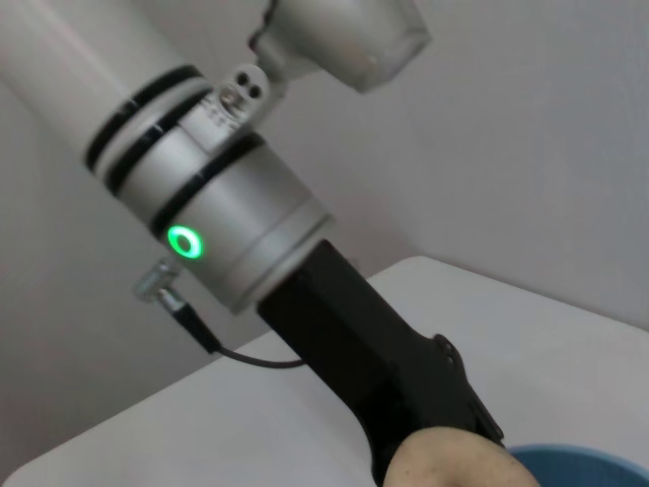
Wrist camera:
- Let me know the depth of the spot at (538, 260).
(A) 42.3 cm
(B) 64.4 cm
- (B)
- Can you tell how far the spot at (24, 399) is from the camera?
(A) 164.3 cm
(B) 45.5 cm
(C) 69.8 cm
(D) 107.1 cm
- (D)
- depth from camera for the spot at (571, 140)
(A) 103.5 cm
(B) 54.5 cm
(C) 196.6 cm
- (B)
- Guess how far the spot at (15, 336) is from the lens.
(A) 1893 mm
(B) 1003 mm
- (B)
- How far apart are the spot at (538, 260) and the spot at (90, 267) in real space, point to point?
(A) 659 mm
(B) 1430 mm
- (A)
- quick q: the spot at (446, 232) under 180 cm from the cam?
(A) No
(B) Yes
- (B)
